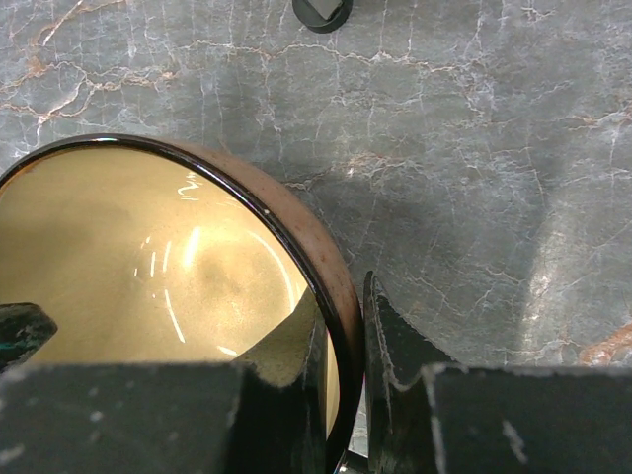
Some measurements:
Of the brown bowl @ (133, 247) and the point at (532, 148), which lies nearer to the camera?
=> Looks like the point at (532, 148).
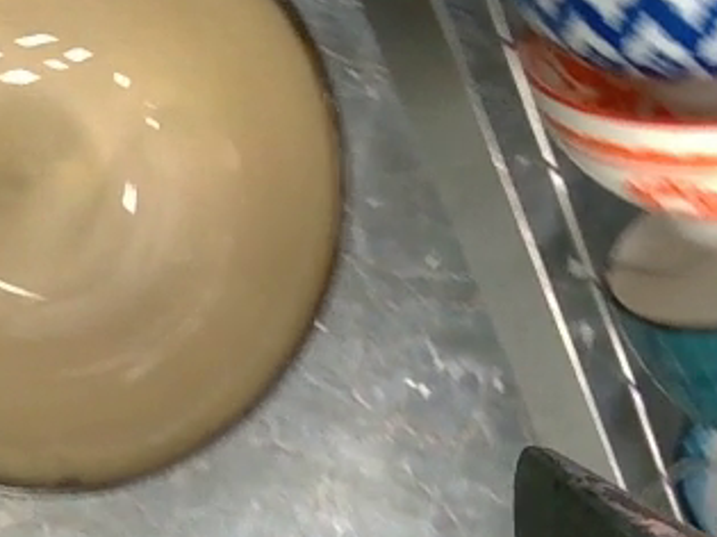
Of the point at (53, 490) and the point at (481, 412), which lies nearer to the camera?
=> Looks like the point at (53, 490).
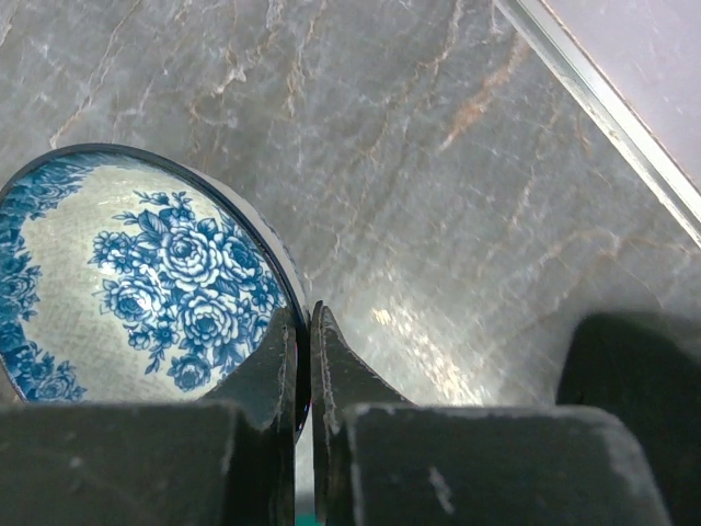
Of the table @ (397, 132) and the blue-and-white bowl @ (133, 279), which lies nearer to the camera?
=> Looks like the blue-and-white bowl.
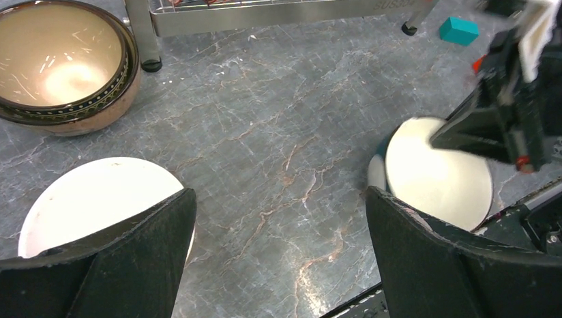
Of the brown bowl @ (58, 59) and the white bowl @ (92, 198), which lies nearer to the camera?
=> Looks like the white bowl.
